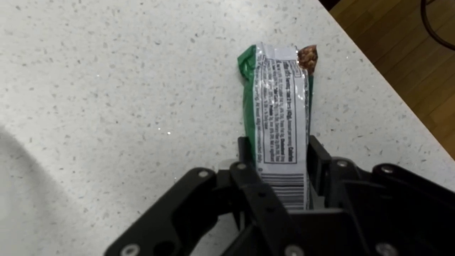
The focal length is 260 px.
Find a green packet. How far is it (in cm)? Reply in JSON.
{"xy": [277, 68], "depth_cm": 16.0}
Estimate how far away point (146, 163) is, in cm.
18.1
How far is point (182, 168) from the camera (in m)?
0.18
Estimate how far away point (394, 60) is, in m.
1.00
